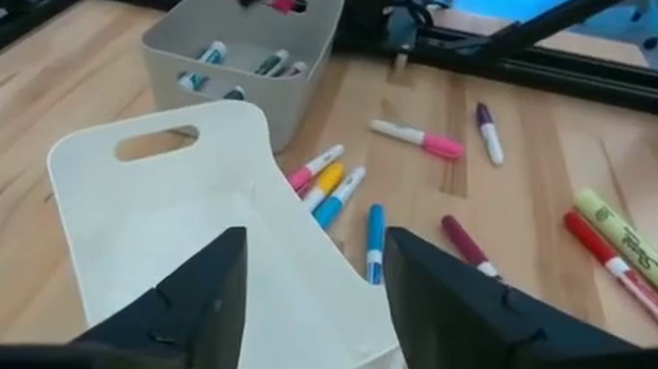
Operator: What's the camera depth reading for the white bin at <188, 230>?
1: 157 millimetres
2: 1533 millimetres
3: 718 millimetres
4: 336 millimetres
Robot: 4: 336 millimetres
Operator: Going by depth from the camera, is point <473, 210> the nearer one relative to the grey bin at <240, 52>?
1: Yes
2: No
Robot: 1: Yes
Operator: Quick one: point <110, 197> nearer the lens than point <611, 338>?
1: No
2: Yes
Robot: 1: No
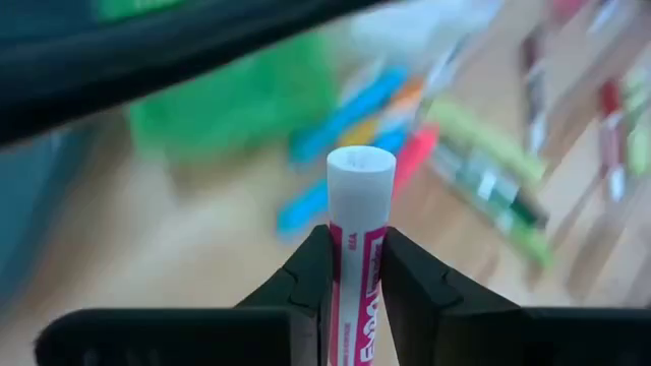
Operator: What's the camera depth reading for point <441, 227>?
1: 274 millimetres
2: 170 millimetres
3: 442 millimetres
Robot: 1: 274 millimetres
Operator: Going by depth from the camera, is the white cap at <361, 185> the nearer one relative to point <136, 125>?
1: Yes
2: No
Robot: 1: Yes
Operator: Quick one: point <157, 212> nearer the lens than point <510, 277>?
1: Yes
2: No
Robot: 1: Yes
